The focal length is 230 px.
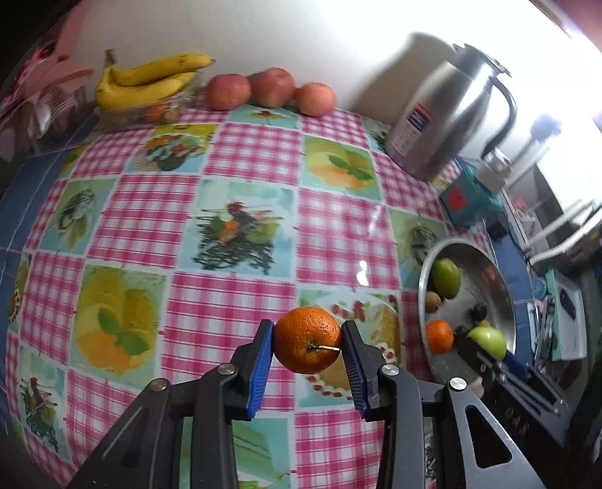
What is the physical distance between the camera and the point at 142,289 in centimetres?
18.6

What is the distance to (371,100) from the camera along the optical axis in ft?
1.233

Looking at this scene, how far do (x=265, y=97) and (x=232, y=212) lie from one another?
24.3 cm

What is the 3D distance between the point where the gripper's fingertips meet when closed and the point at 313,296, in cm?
9.7

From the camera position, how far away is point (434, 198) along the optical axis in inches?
13.73

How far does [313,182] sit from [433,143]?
21.7 centimetres

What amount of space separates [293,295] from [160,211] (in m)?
0.177

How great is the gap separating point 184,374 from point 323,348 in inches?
5.71

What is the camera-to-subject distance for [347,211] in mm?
282

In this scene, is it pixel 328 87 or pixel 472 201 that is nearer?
pixel 472 201

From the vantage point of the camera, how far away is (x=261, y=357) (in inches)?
3.26

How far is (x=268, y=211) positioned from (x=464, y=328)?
278 mm

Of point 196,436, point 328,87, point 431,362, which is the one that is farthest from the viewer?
point 328,87

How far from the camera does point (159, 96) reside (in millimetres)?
229

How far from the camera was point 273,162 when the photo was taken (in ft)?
0.928

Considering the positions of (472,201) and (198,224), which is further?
(472,201)

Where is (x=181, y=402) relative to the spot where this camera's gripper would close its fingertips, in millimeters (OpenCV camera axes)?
(-41, 11, -72)

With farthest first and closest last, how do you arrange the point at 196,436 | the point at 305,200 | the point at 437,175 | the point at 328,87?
the point at 437,175 > the point at 328,87 > the point at 305,200 > the point at 196,436

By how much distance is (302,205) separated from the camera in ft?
0.881

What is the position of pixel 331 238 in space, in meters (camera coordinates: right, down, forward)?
(0.029, -0.030, 0.259)

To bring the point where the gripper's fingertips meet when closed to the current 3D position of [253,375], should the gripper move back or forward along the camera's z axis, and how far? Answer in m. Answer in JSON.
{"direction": "back", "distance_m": 0.060}

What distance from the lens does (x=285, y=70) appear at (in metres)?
0.304

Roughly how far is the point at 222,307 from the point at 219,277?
0.098ft

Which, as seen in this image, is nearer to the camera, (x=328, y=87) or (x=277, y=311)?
(x=277, y=311)

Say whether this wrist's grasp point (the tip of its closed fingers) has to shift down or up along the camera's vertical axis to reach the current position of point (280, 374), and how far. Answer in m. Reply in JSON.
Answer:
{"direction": "down", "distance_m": 0.063}

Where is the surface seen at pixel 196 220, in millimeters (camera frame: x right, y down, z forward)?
(-117, -48, 228)

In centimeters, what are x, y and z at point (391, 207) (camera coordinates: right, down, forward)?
(12.3, -8.1, 30.5)
